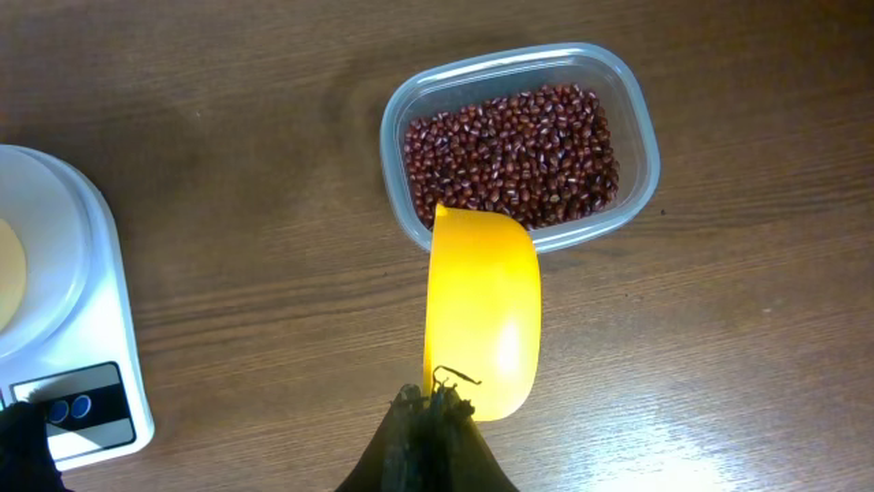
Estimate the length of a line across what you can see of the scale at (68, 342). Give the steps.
Physical span ~ 21.2 cm
Edge pixels: (24, 147), (86, 464)
Span in the image = sqrt((86 - 24)**2 + (464 - 147)**2) = 323 px
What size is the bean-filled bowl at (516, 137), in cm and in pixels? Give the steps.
Physical span ~ 16.2 cm
Edge pixels: (386, 179), (651, 126)
Span in the image = sqrt((651 - 386)**2 + (179 - 126)**2) = 270 px
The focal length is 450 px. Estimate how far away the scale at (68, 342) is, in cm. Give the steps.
Depth = focal length * physical span / span in the image = 450 * 21.2 / 323 = 29.5 cm
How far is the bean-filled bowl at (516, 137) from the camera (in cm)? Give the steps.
Depth = focal length * physical span / span in the image = 450 * 16.2 / 270 = 27.0 cm
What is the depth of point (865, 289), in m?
0.334
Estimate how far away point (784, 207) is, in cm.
34.0
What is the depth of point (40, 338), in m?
0.279
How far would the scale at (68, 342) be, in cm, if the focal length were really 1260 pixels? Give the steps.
Depth = focal length * physical span / span in the image = 1260 * 21.2 / 323 = 82.7 cm
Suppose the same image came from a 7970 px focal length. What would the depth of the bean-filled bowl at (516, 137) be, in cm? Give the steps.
Depth = focal length * physical span / span in the image = 7970 * 16.2 / 270 = 478.2 cm
